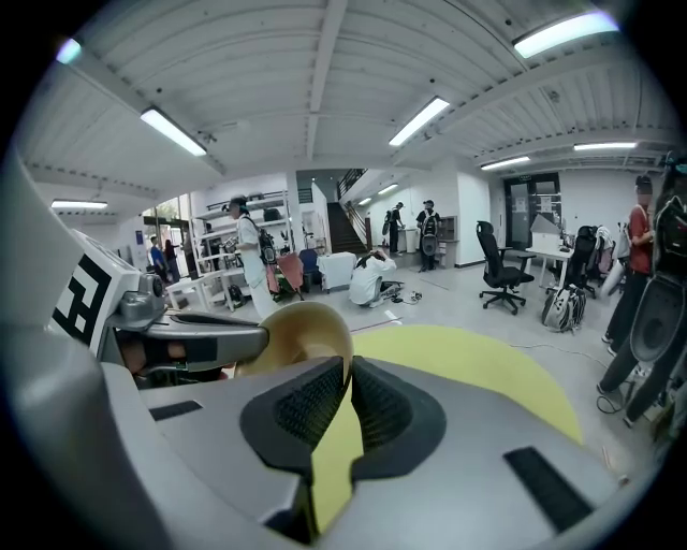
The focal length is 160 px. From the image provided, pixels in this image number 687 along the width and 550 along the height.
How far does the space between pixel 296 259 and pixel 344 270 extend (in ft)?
2.970

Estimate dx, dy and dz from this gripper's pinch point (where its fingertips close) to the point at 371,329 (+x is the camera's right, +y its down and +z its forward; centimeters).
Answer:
(27.4, 51.7, 172.9)

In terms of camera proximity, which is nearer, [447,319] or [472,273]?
[447,319]

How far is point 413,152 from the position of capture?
2900mm

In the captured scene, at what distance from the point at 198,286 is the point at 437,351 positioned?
2.714 meters

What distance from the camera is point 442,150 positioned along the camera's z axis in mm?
3072

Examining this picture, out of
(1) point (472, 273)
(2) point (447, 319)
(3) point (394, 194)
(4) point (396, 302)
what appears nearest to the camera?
(2) point (447, 319)

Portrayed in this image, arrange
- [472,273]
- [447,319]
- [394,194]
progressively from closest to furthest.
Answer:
[447,319], [472,273], [394,194]

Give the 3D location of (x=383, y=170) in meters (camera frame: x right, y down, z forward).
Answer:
(0.928, -2.927, 3.819)

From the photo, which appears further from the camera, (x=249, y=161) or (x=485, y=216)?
(x=485, y=216)

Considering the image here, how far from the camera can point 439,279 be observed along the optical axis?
3.151 m

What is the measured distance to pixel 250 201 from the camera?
276.4cm

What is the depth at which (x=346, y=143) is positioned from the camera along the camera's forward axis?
285.6 cm

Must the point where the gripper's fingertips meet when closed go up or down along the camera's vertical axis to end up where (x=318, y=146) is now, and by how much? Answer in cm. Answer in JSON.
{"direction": "up", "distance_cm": 286.9}

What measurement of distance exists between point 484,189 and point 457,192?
1.237 m

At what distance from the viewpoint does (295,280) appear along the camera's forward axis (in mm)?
2725

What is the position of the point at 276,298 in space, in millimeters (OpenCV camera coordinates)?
(-1348, 337, 2877)

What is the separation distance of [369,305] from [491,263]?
5.702ft

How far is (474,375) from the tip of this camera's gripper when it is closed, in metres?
0.374

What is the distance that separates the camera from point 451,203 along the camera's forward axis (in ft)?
12.036

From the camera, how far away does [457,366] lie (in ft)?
1.043

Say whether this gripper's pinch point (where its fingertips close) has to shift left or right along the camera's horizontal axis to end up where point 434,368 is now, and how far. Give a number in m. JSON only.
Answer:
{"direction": "right", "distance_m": 0.209}

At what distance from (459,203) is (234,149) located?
16.971 ft

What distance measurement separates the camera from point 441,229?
411.2 cm

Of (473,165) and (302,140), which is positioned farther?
(473,165)

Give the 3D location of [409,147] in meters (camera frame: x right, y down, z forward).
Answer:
(1.330, -2.908, 2.881)

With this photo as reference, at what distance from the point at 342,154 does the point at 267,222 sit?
95.86 inches
